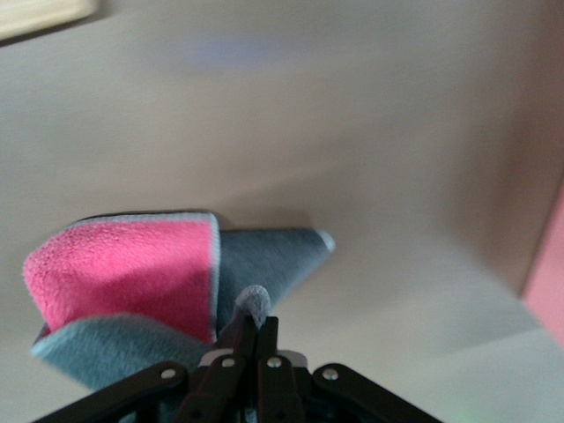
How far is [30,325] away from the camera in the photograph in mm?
215

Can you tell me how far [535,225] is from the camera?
25.9 centimetres

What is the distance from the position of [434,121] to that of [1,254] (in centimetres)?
25.6

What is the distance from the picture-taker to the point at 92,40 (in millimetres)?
145

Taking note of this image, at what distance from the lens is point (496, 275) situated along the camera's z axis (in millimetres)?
281

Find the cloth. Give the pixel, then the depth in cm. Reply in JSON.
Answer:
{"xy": [131, 272], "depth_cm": 19.2}

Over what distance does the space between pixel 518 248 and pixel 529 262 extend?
0.023 m

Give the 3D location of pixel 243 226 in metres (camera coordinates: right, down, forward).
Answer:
(-0.025, 0.008, 0.208)

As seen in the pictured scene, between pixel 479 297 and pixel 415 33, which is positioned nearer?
pixel 415 33

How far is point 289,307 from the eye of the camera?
0.829ft

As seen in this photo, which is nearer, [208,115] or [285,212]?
[208,115]

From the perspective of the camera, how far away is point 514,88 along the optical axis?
19.6 cm

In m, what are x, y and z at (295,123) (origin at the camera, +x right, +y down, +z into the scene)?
(0.006, -0.047, 0.182)

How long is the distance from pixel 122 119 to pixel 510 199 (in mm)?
254

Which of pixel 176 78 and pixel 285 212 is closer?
pixel 176 78

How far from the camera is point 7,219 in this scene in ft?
0.581

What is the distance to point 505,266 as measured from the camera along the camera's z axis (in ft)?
0.910

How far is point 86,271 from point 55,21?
0.402 feet
